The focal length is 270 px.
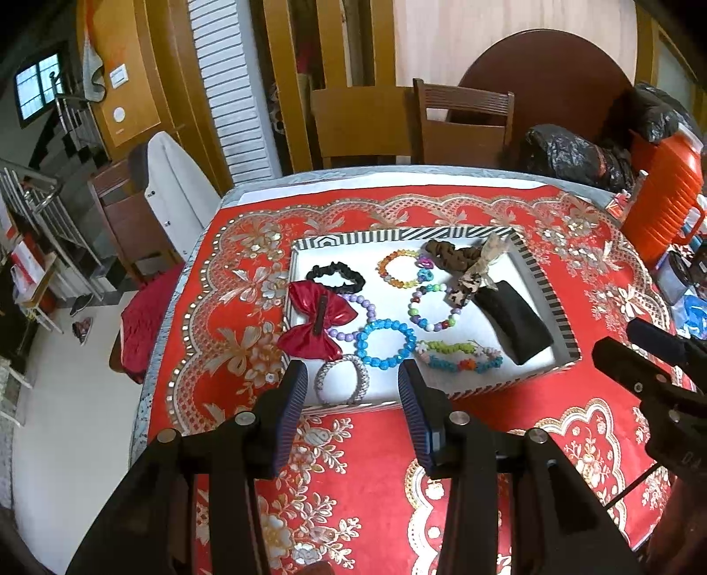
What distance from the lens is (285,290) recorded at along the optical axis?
1.176 feet

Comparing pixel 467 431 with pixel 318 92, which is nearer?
pixel 467 431

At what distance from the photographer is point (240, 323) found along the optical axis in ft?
1.082

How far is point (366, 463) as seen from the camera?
0.223 m

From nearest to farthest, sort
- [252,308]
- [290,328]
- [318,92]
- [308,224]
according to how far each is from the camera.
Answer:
[290,328] → [252,308] → [308,224] → [318,92]

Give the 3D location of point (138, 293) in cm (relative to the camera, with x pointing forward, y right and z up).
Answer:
(82.6, -85.5, 1.2)

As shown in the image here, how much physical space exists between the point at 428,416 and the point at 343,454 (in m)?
0.190

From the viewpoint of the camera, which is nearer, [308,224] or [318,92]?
[308,224]

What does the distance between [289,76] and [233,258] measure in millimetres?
779

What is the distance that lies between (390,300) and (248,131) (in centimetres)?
95.6

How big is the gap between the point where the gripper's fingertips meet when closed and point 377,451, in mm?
152

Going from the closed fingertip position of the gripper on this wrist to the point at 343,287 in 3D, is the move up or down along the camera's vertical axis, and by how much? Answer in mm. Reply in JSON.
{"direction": "up", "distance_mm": 46}

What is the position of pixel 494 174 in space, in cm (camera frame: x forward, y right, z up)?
(54.3, 33.6, 29.5)

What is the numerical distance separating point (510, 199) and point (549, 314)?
0.302 metres

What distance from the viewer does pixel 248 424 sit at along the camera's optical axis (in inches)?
2.87

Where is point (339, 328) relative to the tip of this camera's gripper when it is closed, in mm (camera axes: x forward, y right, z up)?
(182, -17, -2)

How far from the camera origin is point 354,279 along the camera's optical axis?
0.349 metres

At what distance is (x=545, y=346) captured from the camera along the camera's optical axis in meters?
0.251

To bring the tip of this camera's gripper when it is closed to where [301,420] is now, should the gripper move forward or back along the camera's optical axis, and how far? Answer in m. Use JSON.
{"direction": "forward", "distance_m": 0.122}

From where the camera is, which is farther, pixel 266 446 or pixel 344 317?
pixel 344 317

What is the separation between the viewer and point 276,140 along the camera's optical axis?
1.046m

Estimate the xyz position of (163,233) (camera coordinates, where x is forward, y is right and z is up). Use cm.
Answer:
(77.3, -67.7, 22.4)

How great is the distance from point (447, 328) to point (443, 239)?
14.2 centimetres

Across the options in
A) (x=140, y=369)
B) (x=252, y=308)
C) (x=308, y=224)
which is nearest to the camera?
(x=252, y=308)

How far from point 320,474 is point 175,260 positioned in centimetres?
135.4

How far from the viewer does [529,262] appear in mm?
329

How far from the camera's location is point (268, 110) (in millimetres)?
922
